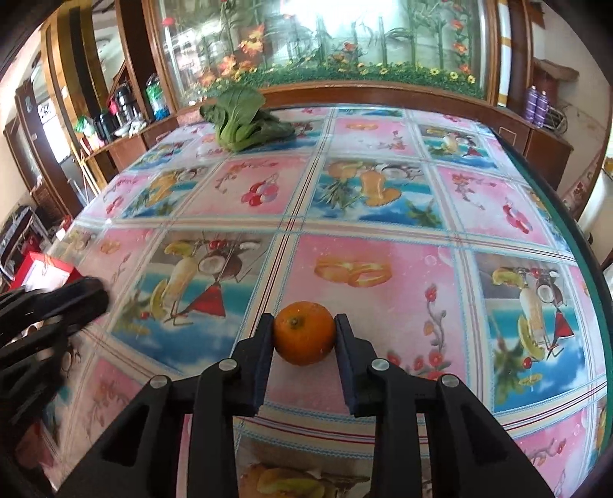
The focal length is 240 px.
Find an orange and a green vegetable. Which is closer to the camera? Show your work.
Orange: pixel (305, 329), depth ≈ 10.0 cm
Green vegetable: pixel (237, 116), depth ≈ 28.9 cm
Comparison: 10.0 < 28.9
Closer: orange
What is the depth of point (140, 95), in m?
0.924
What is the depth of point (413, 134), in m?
0.308
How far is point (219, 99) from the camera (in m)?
0.283
